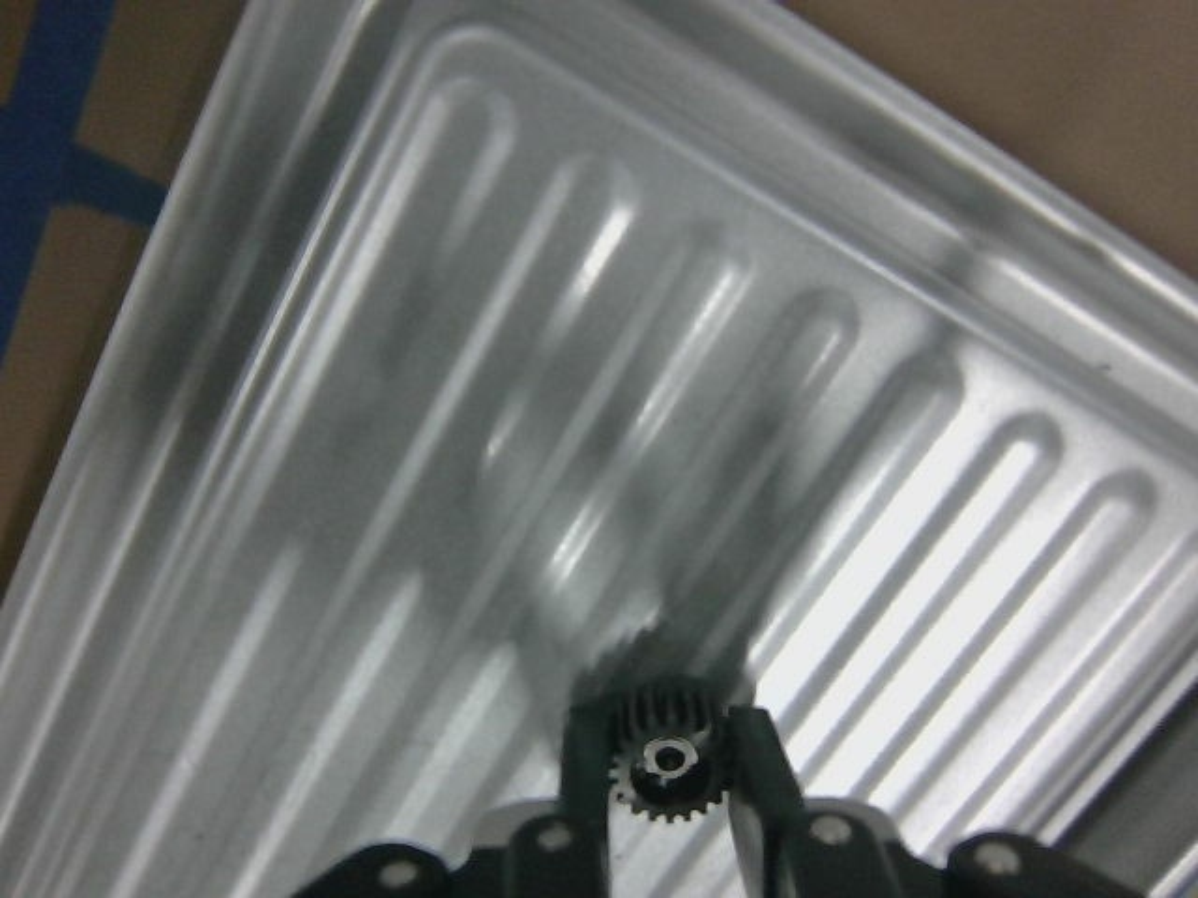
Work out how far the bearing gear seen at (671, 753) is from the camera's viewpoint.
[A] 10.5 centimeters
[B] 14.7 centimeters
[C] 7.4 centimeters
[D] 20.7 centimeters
B

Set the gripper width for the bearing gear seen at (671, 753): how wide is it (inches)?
0.7 inches

